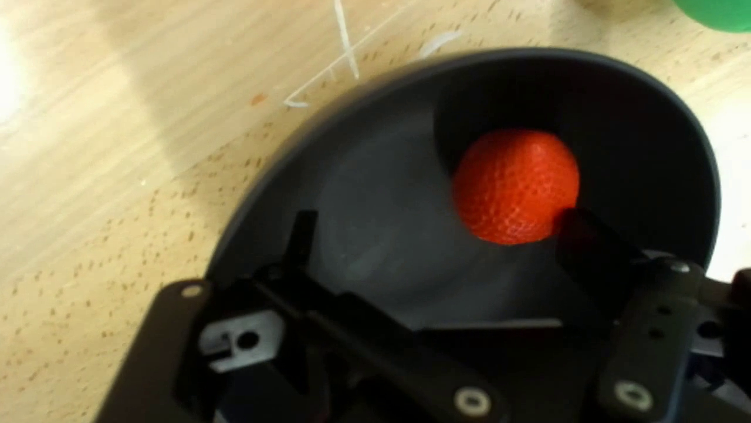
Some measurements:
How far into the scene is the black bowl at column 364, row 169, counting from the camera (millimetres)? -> ~173 mm.
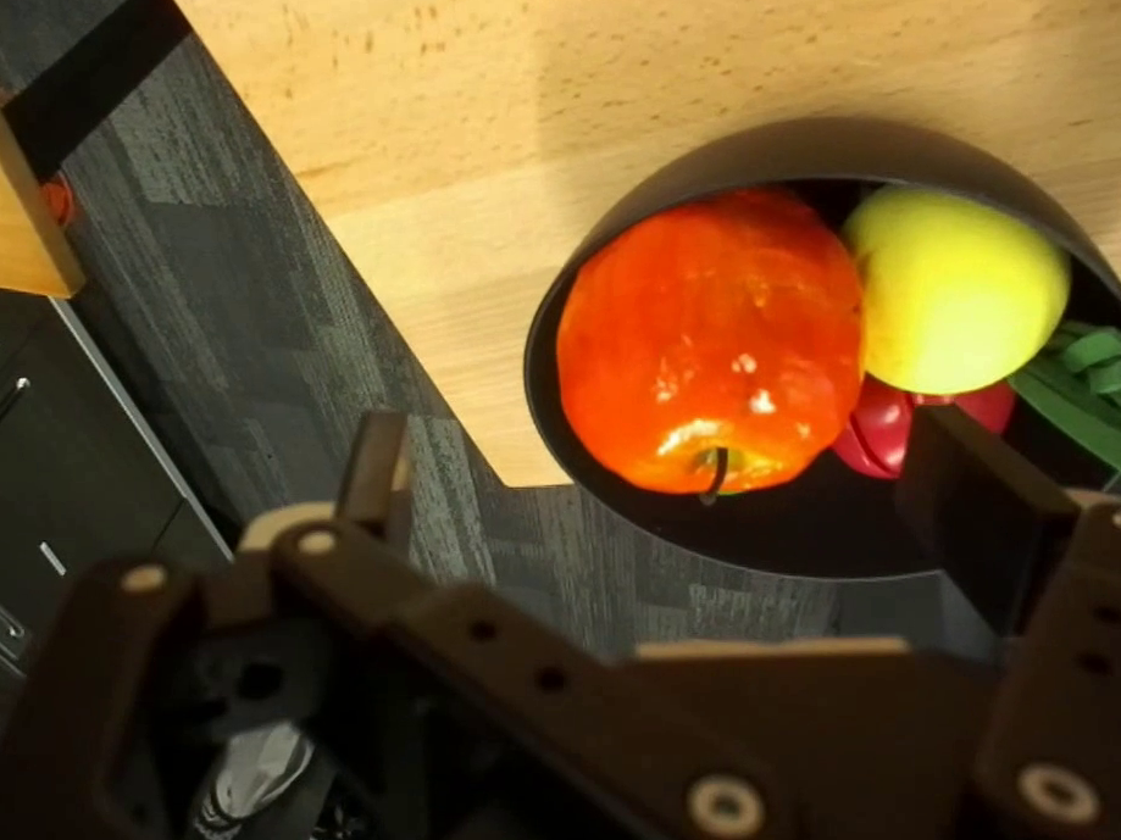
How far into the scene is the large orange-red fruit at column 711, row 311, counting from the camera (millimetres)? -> ~200 mm.
